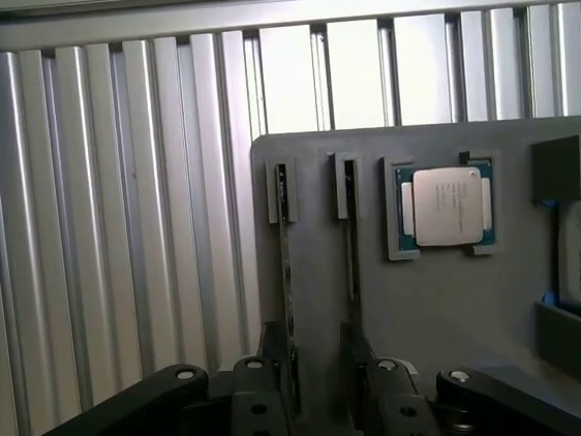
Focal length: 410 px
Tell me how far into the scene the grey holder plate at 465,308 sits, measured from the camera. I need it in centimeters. 24.0
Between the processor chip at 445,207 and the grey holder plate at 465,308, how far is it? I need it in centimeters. 6.4
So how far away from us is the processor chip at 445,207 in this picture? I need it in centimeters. 22.3
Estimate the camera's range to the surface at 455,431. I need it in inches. 3.7
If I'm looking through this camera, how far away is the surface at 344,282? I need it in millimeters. 238
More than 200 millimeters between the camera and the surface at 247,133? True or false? True
